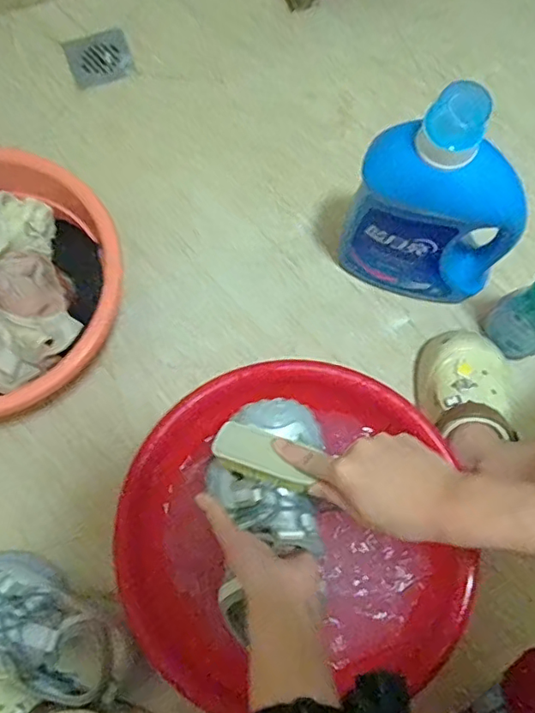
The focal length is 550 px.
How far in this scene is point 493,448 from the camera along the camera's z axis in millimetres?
606

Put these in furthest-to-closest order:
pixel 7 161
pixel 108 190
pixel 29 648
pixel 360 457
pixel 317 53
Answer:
pixel 317 53 > pixel 108 190 > pixel 7 161 > pixel 29 648 > pixel 360 457

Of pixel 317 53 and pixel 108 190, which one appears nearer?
pixel 108 190

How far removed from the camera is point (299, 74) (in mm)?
876

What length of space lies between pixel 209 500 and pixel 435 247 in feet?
1.265

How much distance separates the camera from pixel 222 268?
2.550ft

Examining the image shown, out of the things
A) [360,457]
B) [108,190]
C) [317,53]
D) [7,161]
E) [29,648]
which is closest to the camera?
[360,457]

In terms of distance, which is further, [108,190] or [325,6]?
[325,6]

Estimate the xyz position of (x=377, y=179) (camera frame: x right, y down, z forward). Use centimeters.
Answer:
(11.7, -18.8, 59.8)

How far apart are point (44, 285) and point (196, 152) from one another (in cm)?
31.5

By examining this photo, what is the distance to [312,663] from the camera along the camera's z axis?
1.238ft

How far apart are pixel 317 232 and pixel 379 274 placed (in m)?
0.117

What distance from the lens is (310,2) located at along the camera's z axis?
0.880m

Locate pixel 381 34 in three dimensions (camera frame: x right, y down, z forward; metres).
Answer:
(0.180, -0.505, 0.895)

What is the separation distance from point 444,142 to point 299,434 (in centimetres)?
30.7

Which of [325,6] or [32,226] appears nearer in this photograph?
[32,226]

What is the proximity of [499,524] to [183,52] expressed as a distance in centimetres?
84.0

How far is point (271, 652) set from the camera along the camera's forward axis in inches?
15.15

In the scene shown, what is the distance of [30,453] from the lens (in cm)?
70.3

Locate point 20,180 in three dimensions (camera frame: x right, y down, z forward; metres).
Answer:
(-0.311, -0.220, 0.696)

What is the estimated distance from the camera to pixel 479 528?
350mm

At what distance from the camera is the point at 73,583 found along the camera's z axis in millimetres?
649

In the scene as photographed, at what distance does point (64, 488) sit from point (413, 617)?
0.448m
